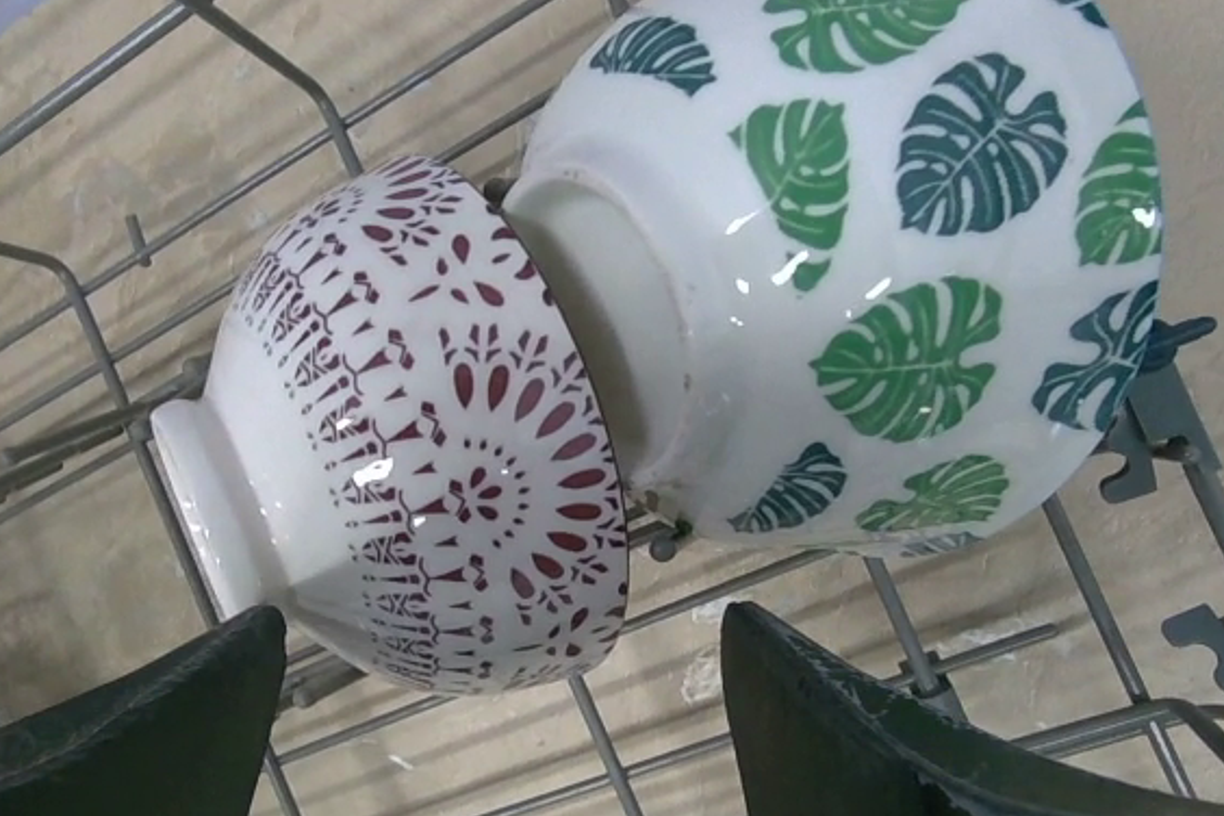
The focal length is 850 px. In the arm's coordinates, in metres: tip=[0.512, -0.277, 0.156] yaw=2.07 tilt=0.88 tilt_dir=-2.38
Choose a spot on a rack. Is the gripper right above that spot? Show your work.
Rack: pixel (1159, 435)
Going straight down, the gripper lands at: (500, 622)
Gap right in the picture ≈ 0.116 m
Gap up in the picture ≈ 0.033 m
Picture right, in the arm's axes = (cos(yaw), sin(yaw)) = (cos(2.07), sin(2.07)) = (-0.479, 0.878)
Picture up, in the arm's axes = (-sin(yaw), cos(yaw)) = (-0.878, -0.479)
Move = gap right × picture right + gap up × picture up = 0.116 × (-0.479, 0.878) + 0.033 × (-0.878, -0.479) = (-0.085, 0.086) m
Target = tip + move = (0.512, -0.277) + (-0.085, 0.086) = (0.427, -0.191) m
Length of the move = √((-0.085)² + 0.086²) = 0.121 m
Lined up (within 0.02 m)? 0.121 ≥ 0.02, so no
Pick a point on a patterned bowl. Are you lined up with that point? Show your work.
Patterned bowl: pixel (832, 207)
Going straight down, the gripper lands at: (500, 622)
Gap right in the picture ≈ 0.054 m
Gap up in the picture ≈ 0.058 m
Picture right, in the arm's axes = (cos(yaw), sin(yaw)) = (cos(2.07), sin(2.07)) = (-0.479, 0.878)
Picture up, in the arm's axes = (-sin(yaw), cos(yaw)) = (-0.878, -0.479)
Move = gap right × picture right + gap up × picture up = 0.054 × (-0.479, 0.878) + 0.058 × (-0.878, -0.479) = (-0.077, 0.020) m
Target = tip + move = (0.512, -0.277) + (-0.077, 0.020) = (0.435, -0.257) m
Length of the move = √((-0.077)² + 0.020²) = 0.080 m
Lined up (within 0.02 m)? 0.080 ≥ 0.02, so no
